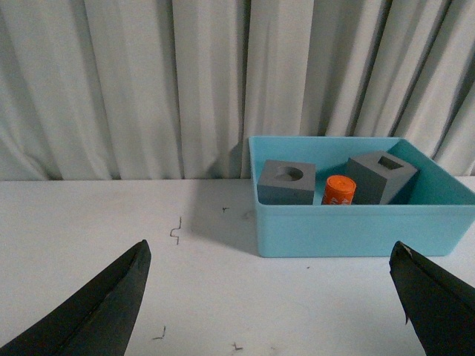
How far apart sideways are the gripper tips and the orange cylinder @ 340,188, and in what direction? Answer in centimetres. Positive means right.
15.1

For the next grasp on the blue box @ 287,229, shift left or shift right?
right

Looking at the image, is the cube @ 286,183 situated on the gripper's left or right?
right

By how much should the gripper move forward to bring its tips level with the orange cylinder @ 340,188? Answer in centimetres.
31.5

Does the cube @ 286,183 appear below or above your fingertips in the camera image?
above

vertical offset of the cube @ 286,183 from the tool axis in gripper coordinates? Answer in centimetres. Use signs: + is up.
-16.0

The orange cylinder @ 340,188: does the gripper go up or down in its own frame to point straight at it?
down

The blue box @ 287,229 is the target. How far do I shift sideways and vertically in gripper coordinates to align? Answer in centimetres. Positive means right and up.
(6.1, -19.1)

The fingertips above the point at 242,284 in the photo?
yes

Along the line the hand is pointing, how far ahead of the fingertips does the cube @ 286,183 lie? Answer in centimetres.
31.6

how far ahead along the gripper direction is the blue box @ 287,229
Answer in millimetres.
244

